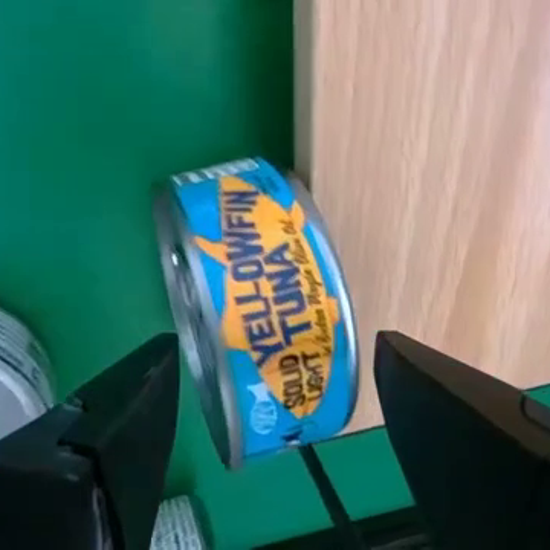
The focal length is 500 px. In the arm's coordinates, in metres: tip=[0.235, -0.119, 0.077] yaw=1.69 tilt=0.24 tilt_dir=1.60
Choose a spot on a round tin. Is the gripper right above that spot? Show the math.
Round tin: pixel (252, 275)
Spot straight below the gripper: (270, 358)
Error right in the image ≈ -0.002 m
Error up in the image ≈ 0.017 m
Image right, in the arm's axes = (cos(yaw), sin(yaw)) = (cos(1.69), sin(1.69)) = (-0.119, 0.993)
Image up, in the arm's axes = (-sin(yaw), cos(yaw)) = (-0.993, -0.119)
Move = error right × image right + error up × image up = -0.002 × (-0.119, 0.993) + 0.017 × (-0.993, -0.119) = (-0.017, -0.004) m
Target = tip + move = (0.235, -0.119) + (-0.017, -0.004) = (0.218, -0.123) m
Distance to move = √((-0.017)² + (-0.004)²) = 0.017 m
Lined up (within 0.02 m)? 0.017 < 0.02, so yes
